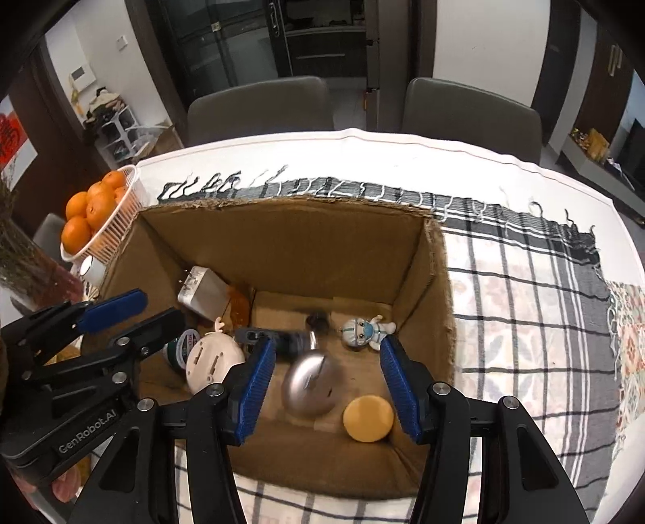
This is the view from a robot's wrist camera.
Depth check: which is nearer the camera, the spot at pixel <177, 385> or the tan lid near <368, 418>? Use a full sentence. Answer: In this photo, of the spot at pixel <177, 385> and the tan lid near <368, 418>, the one closer to the camera is the tan lid near <368, 418>.
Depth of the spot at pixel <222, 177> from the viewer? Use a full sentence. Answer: From the lens, the spot at pixel <222, 177> is about 40.8 cm away.
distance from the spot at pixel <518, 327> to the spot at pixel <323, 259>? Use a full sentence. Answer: The spot at pixel <323, 259> lies at a distance from the spot at pixel <518, 327> of about 24.8 cm.
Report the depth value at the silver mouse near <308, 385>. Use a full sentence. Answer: The camera sees the silver mouse near <308, 385> at a depth of 18.8 cm.
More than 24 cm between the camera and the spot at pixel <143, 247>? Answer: no
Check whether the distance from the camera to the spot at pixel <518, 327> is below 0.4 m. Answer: yes
